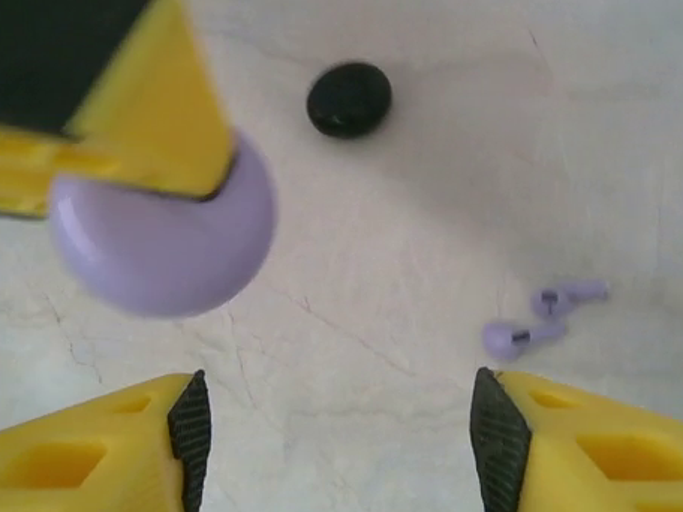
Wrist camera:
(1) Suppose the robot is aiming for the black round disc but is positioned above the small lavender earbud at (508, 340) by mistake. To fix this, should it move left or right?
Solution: Left.
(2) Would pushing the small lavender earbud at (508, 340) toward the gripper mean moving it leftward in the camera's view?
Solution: Yes.
